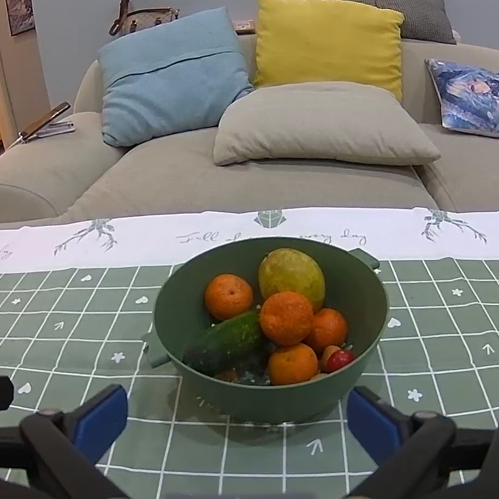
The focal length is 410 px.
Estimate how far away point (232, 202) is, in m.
0.685
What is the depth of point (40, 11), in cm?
121.1
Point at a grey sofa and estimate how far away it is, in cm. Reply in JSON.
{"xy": [244, 167], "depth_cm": 78.2}
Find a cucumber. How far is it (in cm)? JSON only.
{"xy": [226, 342], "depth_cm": 30.9}
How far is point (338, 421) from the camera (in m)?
0.322
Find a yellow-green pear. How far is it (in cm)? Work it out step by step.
Position in the image: (291, 272)
Endpoints: (258, 269), (325, 284)
Size in pixels = √((325 - 258)² + (284 - 269)²) = 69 px
Actual size ≈ 6.4 cm
Distance = focal length × actual size / size in pixels = 410 × 6.4 / 69 = 38.0 cm
